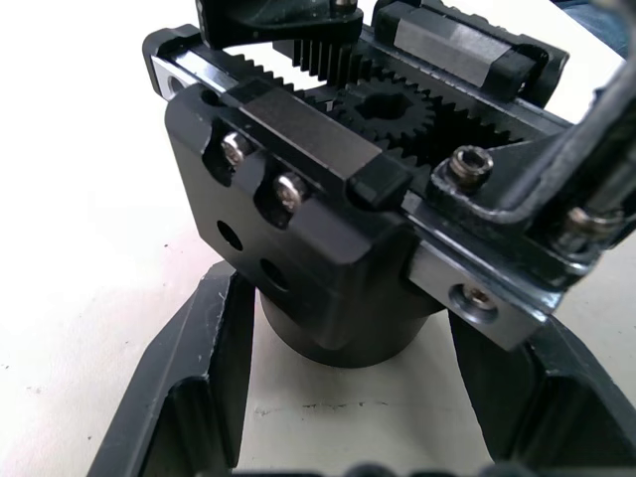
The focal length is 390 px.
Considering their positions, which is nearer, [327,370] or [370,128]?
[370,128]

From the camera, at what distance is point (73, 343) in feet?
0.32

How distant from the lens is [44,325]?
100 mm

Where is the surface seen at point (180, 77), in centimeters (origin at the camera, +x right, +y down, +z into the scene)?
(-2.4, -2.8, 6.8)

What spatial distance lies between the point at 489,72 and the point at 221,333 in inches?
2.47

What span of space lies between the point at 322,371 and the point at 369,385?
1.2 centimetres

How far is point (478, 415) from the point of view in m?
0.08

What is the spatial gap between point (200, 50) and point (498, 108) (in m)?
0.05

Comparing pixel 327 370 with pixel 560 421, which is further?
pixel 327 370

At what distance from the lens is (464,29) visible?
7.0 cm

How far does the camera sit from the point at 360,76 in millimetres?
74

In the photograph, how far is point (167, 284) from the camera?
0.352ft

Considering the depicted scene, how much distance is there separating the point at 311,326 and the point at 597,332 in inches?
3.55

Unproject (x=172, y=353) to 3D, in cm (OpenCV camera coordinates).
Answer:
(-2.3, 1.8, 6.2)

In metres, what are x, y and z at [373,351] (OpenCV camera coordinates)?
(0.012, 0.024, 0.085)

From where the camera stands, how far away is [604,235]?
4.9 centimetres

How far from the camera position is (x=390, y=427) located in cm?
9.0

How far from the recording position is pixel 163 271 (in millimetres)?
110
